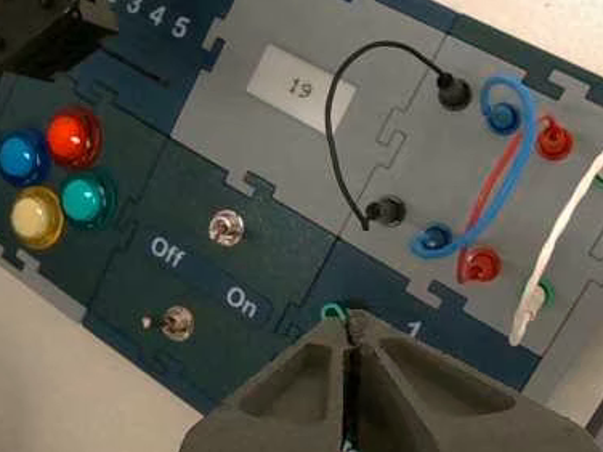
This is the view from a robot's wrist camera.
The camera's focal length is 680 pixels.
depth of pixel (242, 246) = 0.322 meters
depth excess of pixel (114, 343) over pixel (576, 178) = 0.078 meters
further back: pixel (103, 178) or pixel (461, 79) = pixel (103, 178)
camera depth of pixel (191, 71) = 0.330 meters
